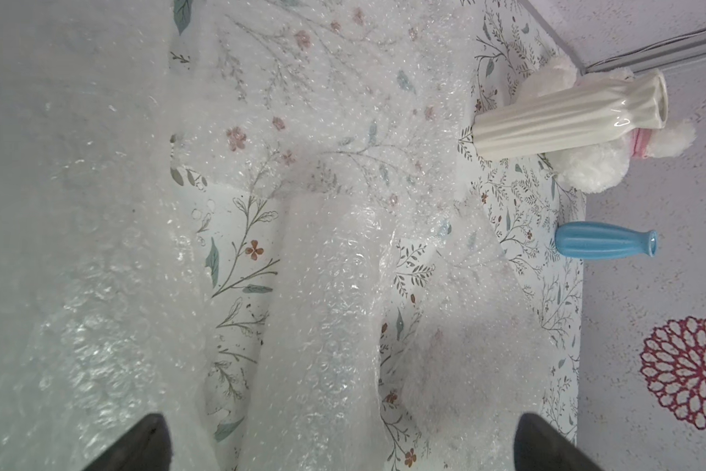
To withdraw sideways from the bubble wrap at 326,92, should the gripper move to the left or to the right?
Right.
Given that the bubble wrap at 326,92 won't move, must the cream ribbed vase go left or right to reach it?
Left.
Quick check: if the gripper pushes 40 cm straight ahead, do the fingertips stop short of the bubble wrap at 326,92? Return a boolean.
False
